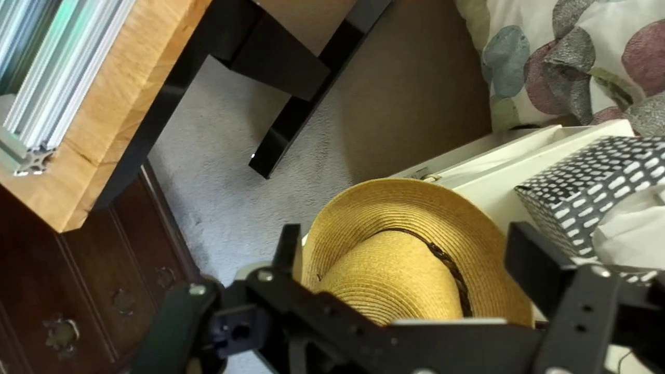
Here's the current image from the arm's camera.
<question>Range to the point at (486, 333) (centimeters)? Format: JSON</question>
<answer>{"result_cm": 9.3}</answer>
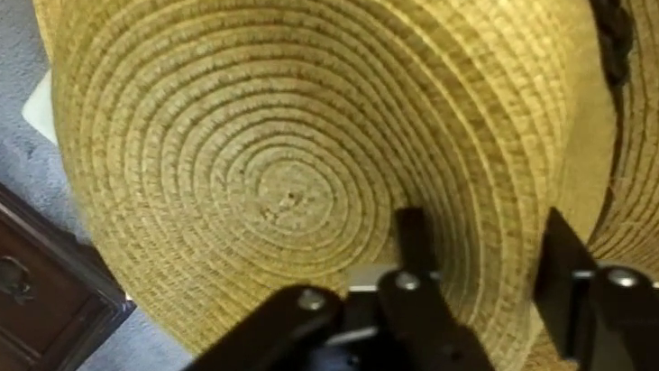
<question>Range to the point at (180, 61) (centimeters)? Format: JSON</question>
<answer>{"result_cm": 16.1}</answer>
